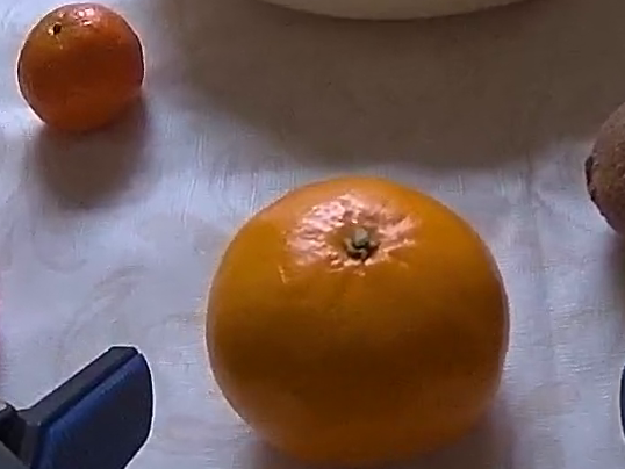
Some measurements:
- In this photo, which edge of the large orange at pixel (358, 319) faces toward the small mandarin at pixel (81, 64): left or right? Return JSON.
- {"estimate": "left"}
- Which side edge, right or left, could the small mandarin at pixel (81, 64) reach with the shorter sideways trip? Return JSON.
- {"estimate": "left"}
